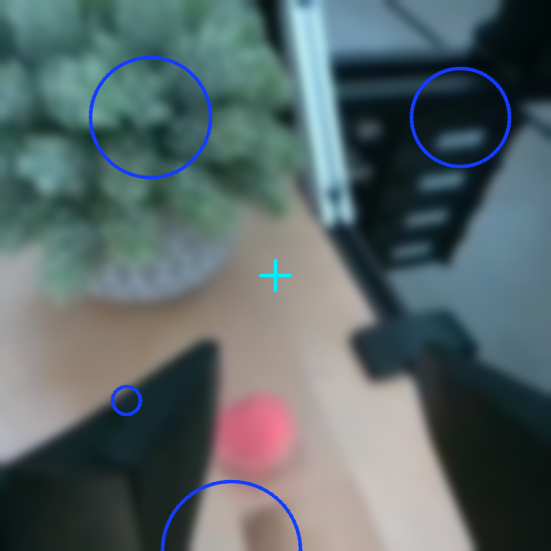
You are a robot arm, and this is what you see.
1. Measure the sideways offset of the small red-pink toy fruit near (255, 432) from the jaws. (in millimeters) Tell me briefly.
Maybe 19 mm to the left.
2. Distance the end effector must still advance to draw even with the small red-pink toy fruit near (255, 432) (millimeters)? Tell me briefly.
Approx. 52 mm.
